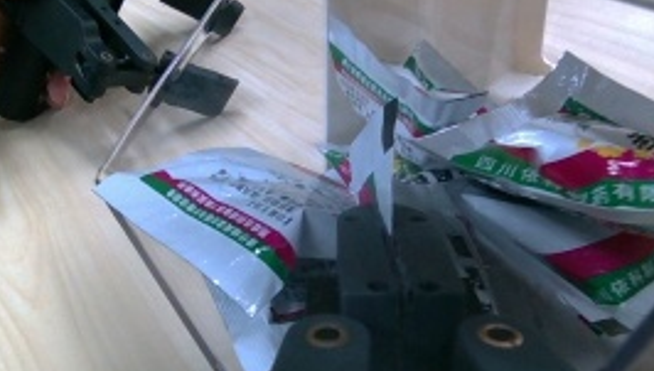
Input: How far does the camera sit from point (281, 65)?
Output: I'd say 31.5 centimeters.
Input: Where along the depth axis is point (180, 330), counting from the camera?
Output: The depth is 20.1 centimeters.
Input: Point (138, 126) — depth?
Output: Roughly 29.0 centimeters from the viewpoint.
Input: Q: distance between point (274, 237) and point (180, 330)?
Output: About 11.9 centimeters apart.
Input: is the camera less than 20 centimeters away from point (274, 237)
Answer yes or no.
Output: yes
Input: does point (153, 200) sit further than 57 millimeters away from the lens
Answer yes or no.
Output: yes
